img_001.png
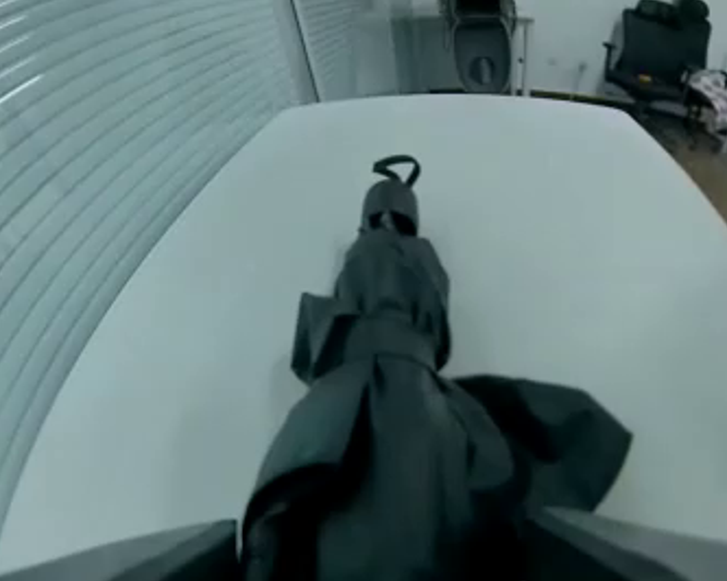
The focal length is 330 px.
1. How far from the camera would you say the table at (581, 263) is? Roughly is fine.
25cm
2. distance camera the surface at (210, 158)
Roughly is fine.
48cm
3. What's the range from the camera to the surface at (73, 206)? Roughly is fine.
28cm
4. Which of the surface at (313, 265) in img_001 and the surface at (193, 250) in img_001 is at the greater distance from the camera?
the surface at (193, 250) in img_001
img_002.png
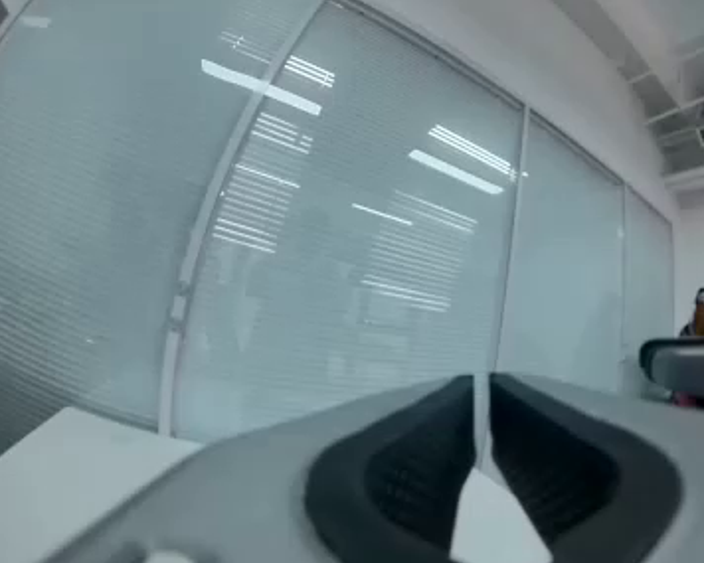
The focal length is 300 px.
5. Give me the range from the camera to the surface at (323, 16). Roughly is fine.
98cm
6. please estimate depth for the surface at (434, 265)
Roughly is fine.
113cm
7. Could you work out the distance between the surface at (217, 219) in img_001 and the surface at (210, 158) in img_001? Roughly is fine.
17cm
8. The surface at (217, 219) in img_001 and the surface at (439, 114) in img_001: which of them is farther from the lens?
the surface at (439, 114) in img_001
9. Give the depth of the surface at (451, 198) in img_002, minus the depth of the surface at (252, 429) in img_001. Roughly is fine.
96cm
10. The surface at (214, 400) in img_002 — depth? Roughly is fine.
94cm
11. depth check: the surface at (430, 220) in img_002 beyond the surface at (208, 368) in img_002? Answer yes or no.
yes
